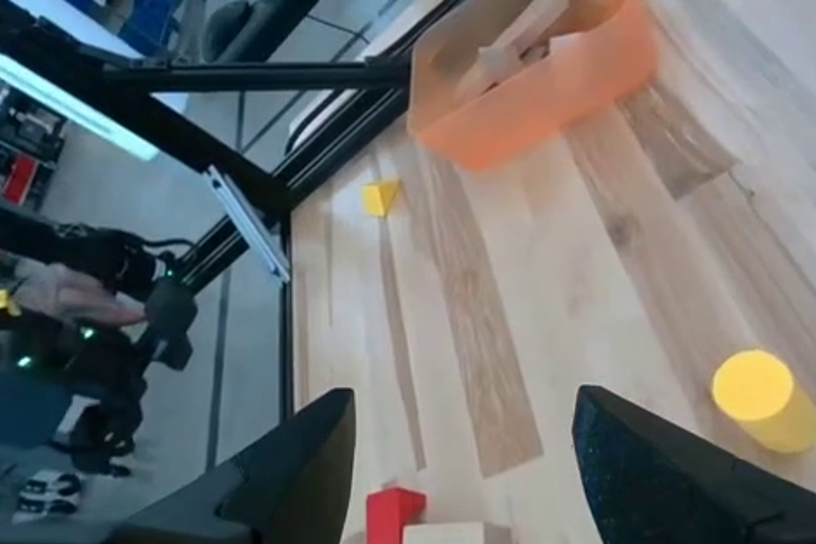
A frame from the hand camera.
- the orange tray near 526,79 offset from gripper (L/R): right: 3 in
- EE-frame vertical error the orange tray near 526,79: up: 3 in
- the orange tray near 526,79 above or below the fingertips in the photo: above
